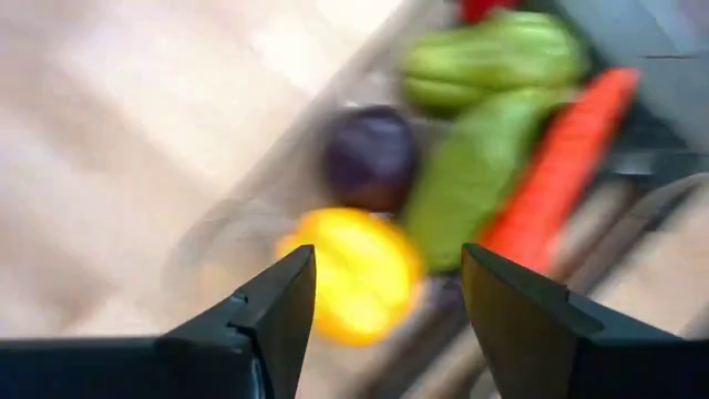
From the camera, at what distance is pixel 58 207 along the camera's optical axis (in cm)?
24.2

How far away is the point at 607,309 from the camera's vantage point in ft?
0.21

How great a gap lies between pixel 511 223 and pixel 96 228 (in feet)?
0.88

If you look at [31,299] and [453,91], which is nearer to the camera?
[453,91]

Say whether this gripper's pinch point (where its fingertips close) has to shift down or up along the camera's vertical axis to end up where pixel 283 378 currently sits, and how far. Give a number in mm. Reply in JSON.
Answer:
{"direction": "down", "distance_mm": 18}

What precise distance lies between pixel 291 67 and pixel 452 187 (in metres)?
0.14

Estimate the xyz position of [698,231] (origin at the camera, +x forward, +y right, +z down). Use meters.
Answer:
(0.295, 0.285, 0.026)

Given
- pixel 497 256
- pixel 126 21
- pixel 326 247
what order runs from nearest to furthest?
pixel 497 256
pixel 326 247
pixel 126 21

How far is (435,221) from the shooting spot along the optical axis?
21.1 cm

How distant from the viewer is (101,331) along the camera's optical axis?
0.26 m

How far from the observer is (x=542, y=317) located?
0.07m

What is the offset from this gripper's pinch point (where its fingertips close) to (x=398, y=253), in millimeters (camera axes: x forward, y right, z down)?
(100, 17, 12)

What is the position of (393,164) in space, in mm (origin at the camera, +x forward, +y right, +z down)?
(208, 24, -20)

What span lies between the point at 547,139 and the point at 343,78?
0.14 m

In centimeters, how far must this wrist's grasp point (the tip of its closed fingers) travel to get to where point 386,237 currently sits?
10.2

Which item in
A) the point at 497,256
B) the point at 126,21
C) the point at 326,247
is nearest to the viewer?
the point at 497,256

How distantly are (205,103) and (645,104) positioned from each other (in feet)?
1.01

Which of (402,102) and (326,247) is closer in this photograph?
(326,247)

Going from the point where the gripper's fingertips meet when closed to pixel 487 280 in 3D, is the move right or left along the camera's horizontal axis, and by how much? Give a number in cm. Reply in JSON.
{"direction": "right", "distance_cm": 2.4}

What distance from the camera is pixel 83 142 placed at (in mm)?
239

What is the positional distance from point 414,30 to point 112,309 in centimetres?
29.1

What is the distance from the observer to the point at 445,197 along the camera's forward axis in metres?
0.20

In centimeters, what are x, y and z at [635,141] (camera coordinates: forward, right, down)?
(25.8, 20.5, -4.2)

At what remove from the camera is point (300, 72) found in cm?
24.9

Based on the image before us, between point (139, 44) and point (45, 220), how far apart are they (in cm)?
13.4

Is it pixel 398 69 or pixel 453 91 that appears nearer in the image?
pixel 453 91

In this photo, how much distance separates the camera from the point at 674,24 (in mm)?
265
